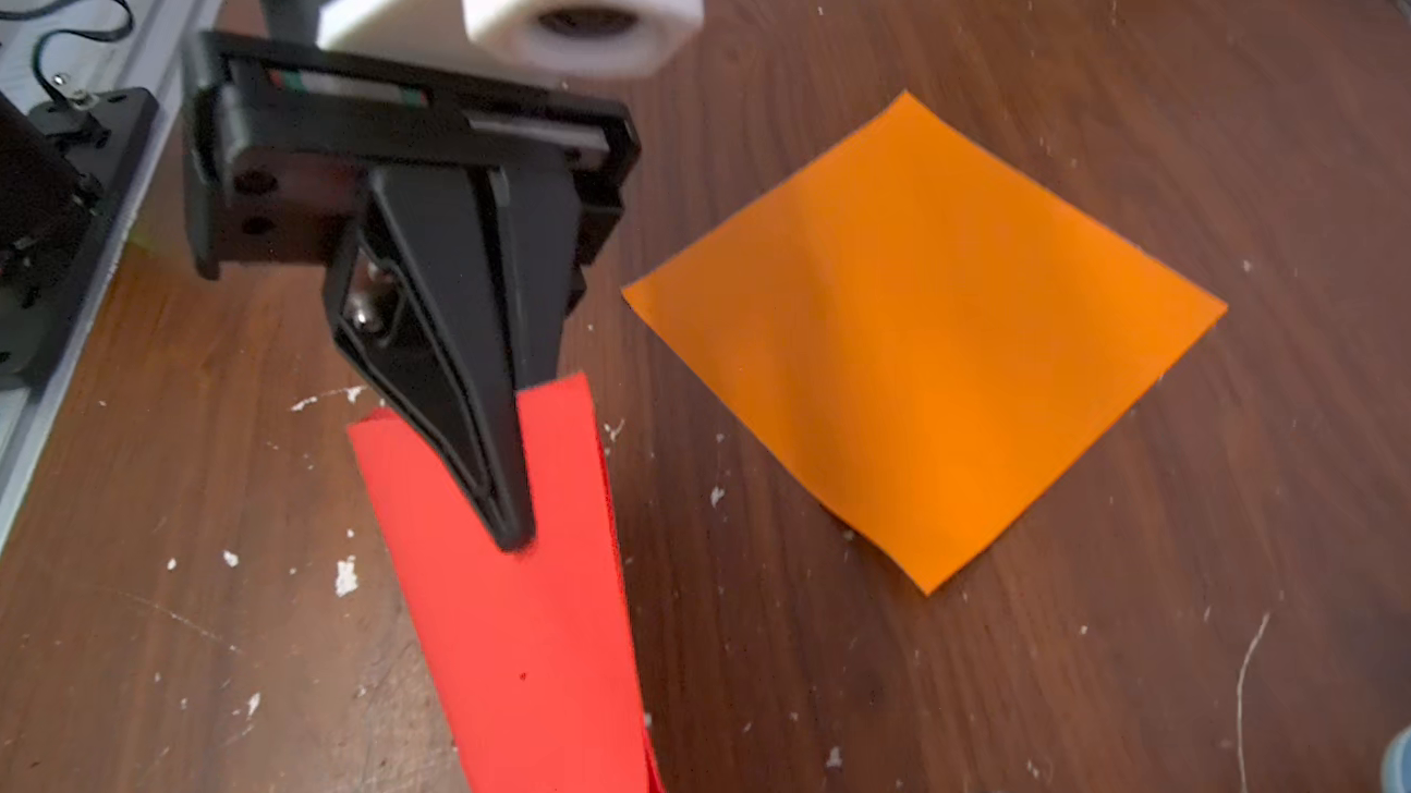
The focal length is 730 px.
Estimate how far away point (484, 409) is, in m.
0.17
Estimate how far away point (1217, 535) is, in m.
0.27
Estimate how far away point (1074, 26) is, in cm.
43.6
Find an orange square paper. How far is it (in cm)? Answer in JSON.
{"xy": [917, 322], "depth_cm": 32.8}
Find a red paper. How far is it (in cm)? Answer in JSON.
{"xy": [562, 699], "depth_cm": 15.4}
